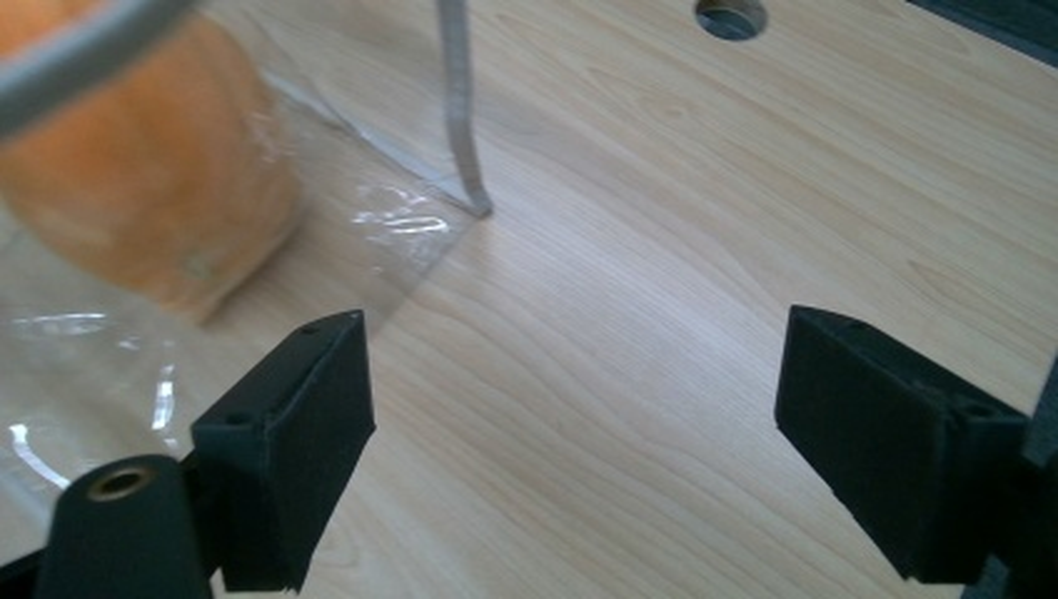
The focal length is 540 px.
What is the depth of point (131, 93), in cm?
19.7
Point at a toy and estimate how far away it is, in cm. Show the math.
Location: (150, 188)
Opposite edges: (64, 255), (273, 115)
Size in the image = √((273 − 64)² + (255 − 115)²) = 252 px
True size ≈ 10.4 cm
Depth = focal length × true size ÷ size in the image = 540 × 10.4 ÷ 252 = 22.3 cm
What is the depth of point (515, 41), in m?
0.355
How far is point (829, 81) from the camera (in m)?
0.344
